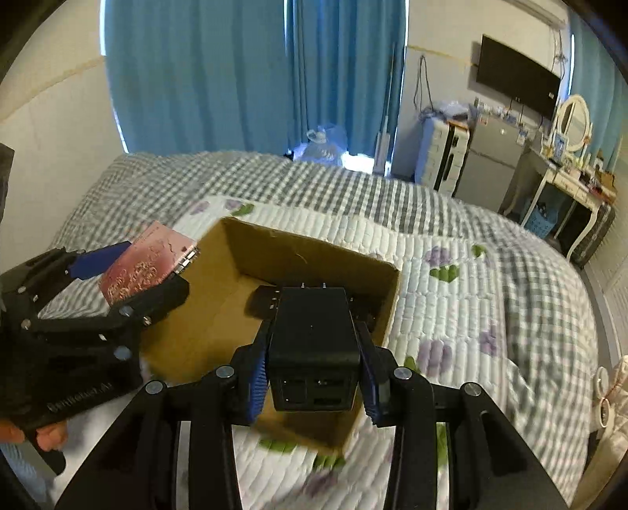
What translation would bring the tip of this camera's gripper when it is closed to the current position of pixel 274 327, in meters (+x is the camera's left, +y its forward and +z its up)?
(0.018, -0.025, 0.008)

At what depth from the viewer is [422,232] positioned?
1.243 ft

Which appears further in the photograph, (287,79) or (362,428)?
(287,79)

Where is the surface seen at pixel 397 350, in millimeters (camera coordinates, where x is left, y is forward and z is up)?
(-100, 265, -104)

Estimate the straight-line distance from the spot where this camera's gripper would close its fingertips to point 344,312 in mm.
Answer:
24

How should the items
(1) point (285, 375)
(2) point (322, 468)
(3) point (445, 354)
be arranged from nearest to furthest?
1. (1) point (285, 375)
2. (2) point (322, 468)
3. (3) point (445, 354)

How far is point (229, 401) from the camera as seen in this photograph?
0.065m

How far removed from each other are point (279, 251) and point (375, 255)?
15.0 cm

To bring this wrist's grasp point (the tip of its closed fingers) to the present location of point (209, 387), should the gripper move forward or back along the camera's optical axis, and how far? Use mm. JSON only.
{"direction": "back", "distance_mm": 64}

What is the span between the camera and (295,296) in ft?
0.414

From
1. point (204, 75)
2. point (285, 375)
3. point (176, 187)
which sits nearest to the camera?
point (285, 375)

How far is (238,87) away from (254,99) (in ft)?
0.646

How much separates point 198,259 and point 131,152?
803mm

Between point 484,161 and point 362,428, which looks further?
point 484,161

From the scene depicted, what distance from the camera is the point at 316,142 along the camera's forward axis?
55.25 inches

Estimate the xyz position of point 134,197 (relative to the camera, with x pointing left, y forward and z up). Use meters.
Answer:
(0.371, 0.388, 0.138)

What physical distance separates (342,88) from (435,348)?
207.4cm

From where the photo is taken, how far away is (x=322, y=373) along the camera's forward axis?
89 millimetres

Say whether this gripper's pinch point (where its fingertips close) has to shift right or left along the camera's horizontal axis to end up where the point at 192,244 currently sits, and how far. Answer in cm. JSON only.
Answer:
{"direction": "left", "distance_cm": 7.6}

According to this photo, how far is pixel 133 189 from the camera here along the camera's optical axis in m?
0.393

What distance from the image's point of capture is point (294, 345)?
0.309 ft

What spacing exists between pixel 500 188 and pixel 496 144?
333 mm

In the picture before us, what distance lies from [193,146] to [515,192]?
7.591 feet

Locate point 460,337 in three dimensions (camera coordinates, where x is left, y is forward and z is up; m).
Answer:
(-0.172, 0.236, -0.086)

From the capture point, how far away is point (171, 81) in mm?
730

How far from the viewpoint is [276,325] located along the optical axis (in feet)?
0.342

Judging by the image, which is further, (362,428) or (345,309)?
(362,428)
